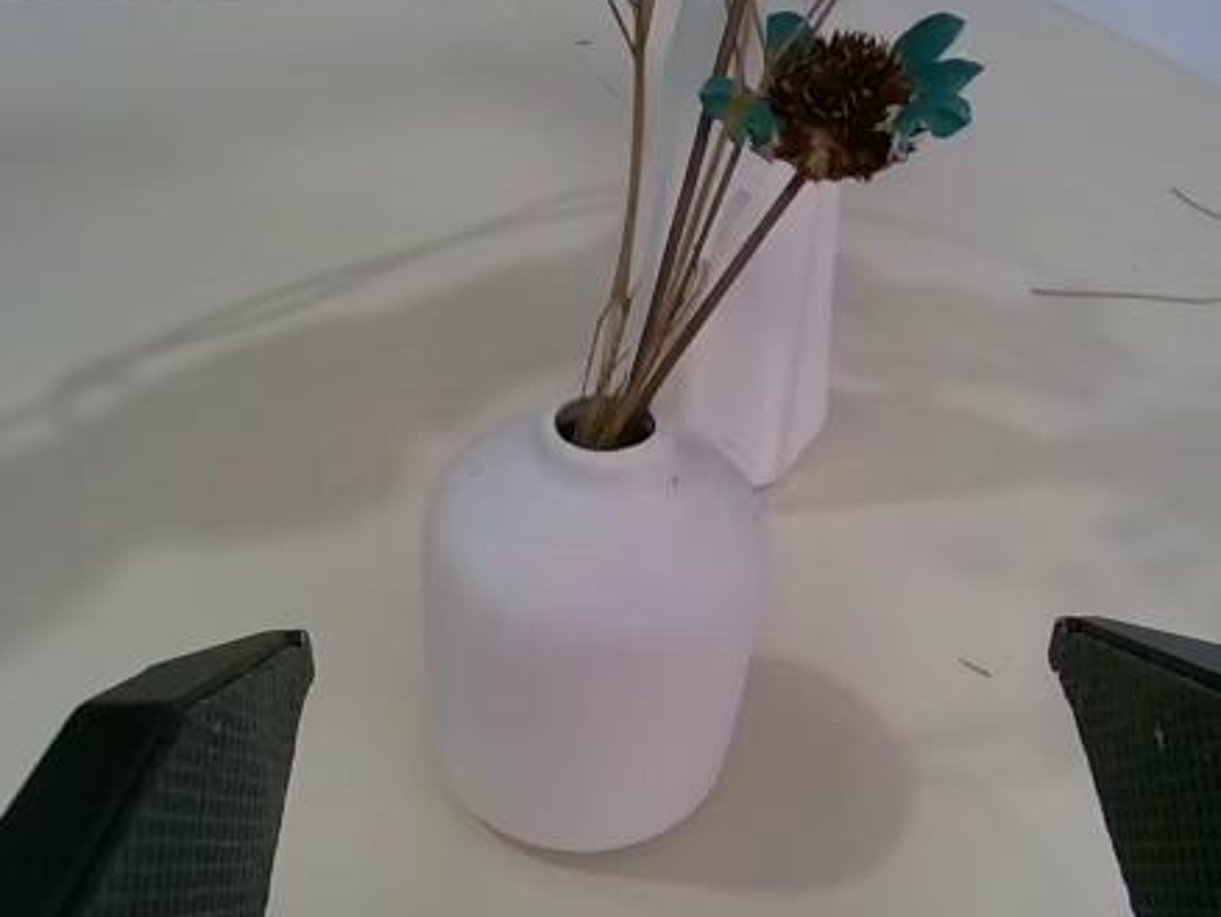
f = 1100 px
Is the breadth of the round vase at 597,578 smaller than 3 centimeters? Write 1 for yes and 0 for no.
0
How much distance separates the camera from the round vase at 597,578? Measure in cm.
19.9
